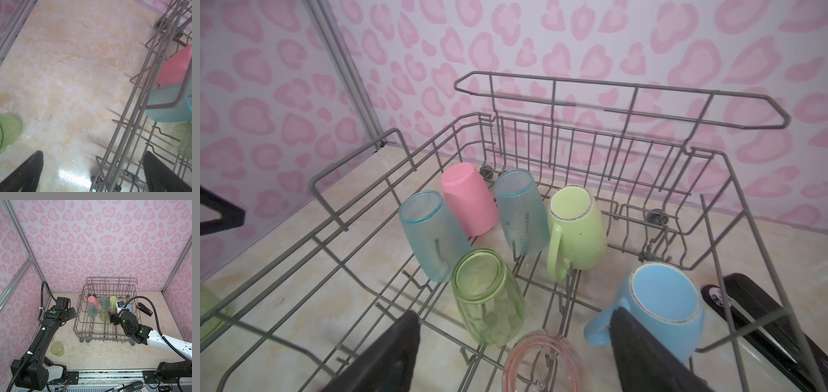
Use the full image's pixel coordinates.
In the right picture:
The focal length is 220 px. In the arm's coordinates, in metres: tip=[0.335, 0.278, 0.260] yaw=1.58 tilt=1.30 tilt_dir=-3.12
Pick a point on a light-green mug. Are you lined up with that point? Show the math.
Light-green mug: at (575, 227)
Going straight down, the gripper lands at: (517, 384)
Offset right in the picture ≈ 0.075 m
Offset up in the picture ≈ 0.142 m
Picture right, in the arm's axes = (cos(yaw), sin(yaw)) = (cos(1.58), sin(1.58)) = (-0.009, 1.000)
Picture up, in the arm's axes = (-sin(yaw), cos(yaw)) = (-1.000, -0.009)
Move = offset right × picture right + offset up × picture up = 0.075 × (-0.009, 1.000) + 0.142 × (-1.000, -0.009) = (-0.143, 0.074) m
New position = tip + move = (0.335, 0.278) + (-0.143, 0.074) = (0.192, 0.352) m
Distance to move = √((-0.143)² + 0.074²) = 0.161 m
Lined up (within 0.02 m)? 0.161 ≥ 0.02, so no
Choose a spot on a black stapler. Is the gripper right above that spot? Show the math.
Black stapler: at (755, 296)
Going straight down, the gripper lands at: (517, 384)
Offset right in the picture ≈ 0.313 m
Offset up in the picture ≈ 0.094 m
Picture right, in the arm's axes = (cos(yaw), sin(yaw)) = (cos(1.58), sin(1.58)) = (-0.009, 1.000)
Picture up, in the arm's axes = (-sin(yaw), cos(yaw)) = (-1.000, -0.009)
Move = offset right × picture right + offset up × picture up = 0.313 × (-0.009, 1.000) + 0.094 × (-1.000, -0.009) = (-0.097, 0.312) m
New position = tip + move = (0.335, 0.278) + (-0.097, 0.312) = (0.238, 0.590) m
Distance to move = √((-0.097)² + 0.312²) = 0.327 m
Lined up (within 0.02 m)? 0.327 ≥ 0.02, so no
